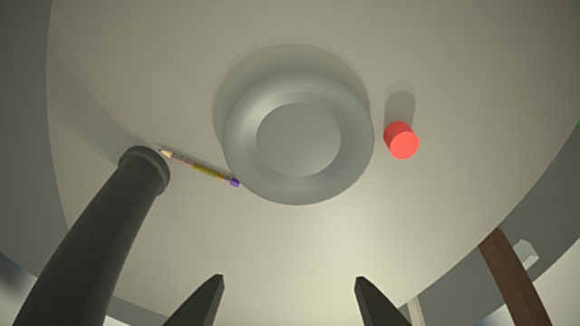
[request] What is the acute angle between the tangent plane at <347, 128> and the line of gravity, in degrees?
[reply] 68°
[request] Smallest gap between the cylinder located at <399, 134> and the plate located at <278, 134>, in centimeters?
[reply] 1.8 centimetres
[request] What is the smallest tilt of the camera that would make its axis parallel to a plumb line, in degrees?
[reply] 34°
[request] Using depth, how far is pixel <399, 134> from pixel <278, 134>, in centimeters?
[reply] 15.5 centimetres
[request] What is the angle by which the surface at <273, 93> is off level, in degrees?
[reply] 22°
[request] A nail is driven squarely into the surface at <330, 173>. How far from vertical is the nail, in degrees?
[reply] 22°
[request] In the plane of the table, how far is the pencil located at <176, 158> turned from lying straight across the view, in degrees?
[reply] 28°
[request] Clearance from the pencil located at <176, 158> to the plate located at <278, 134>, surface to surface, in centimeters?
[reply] 1.5 centimetres
